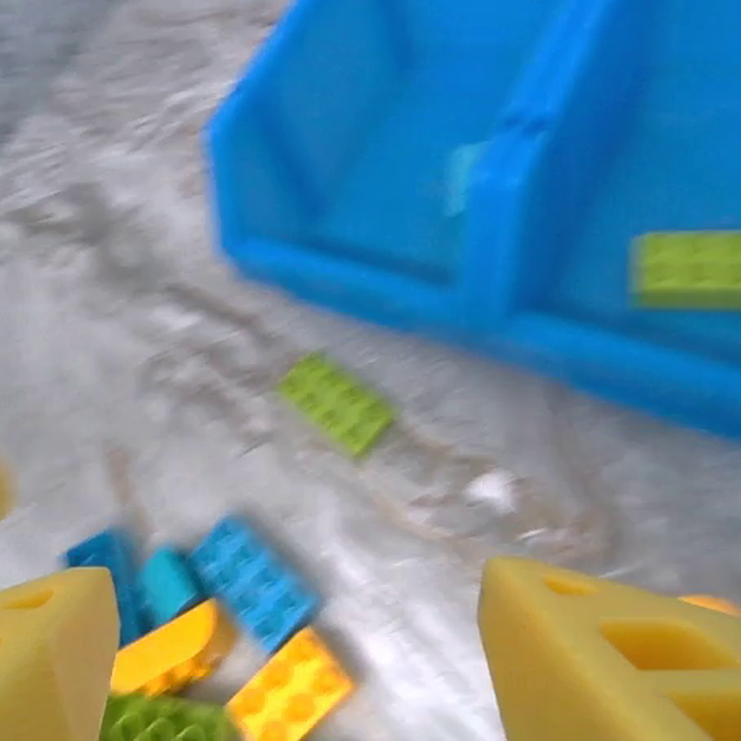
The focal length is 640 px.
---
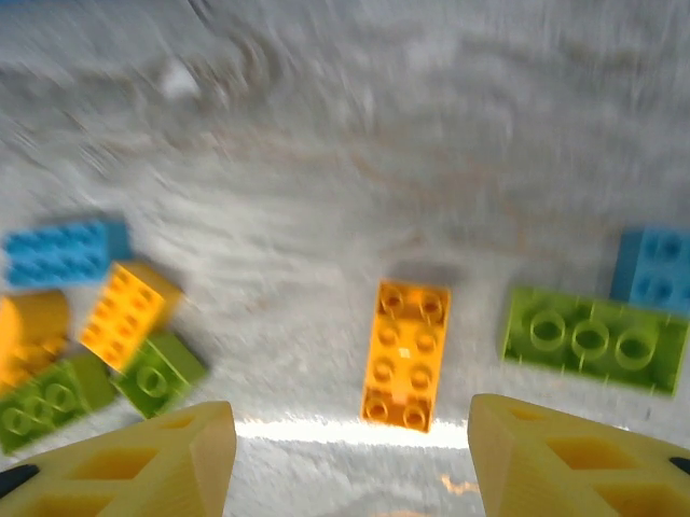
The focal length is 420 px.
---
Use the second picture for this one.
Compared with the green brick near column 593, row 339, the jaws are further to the left in the image.
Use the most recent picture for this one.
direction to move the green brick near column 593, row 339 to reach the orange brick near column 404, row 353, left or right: left
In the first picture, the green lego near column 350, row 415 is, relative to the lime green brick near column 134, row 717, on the right.
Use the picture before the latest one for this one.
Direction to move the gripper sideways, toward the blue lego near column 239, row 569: left.
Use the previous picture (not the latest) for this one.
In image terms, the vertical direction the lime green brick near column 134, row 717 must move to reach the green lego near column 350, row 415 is up.
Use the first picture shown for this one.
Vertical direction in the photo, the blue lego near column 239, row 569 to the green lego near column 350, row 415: up.
